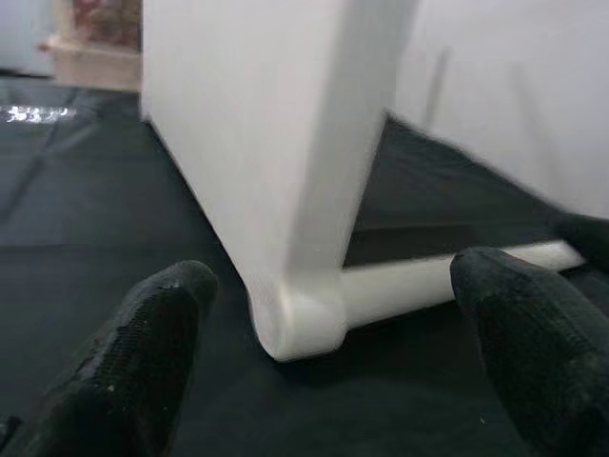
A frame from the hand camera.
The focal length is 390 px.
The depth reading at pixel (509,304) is 75 millimetres.
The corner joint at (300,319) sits 221 millimetres from the camera.
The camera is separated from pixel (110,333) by 67 millimetres.
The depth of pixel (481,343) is 85 millimetres.
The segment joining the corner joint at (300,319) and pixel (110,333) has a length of 161 millimetres.
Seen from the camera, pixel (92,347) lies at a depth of 64 millimetres.
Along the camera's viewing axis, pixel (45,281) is 250 millimetres out.
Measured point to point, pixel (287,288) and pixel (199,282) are 136 millimetres apart.
